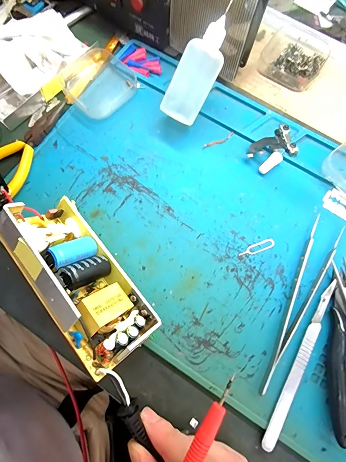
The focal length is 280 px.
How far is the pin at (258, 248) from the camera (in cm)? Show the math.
Edges: (238, 255), (274, 241)
Real size ≈ 3.4 cm
Apparent size = √((274 - 238)² + (255 - 241)²) = 39 px
Depth = focal length × real size / apparent size = 280 × 3.4 / 39 = 24.4 cm
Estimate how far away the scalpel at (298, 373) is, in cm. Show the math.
Edges: (334, 278), (265, 451)
Real size ≈ 14.4 cm
Apparent size = √((334 - 265)² + (451 - 278)²) = 186 px
Depth = focal length × real size / apparent size = 280 × 14.4 / 186 = 21.7 cm
